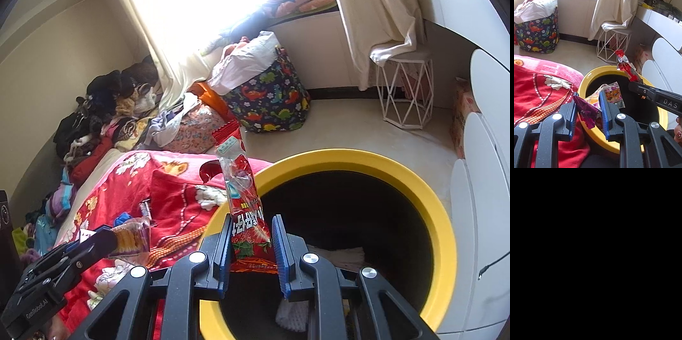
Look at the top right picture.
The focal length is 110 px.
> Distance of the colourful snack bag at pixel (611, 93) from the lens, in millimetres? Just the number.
142
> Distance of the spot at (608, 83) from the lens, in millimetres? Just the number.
366
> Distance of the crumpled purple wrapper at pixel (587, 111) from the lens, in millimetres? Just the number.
104
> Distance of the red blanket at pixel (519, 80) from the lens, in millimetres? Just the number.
242
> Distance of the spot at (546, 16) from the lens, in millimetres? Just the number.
816
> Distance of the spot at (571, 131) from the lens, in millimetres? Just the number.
75
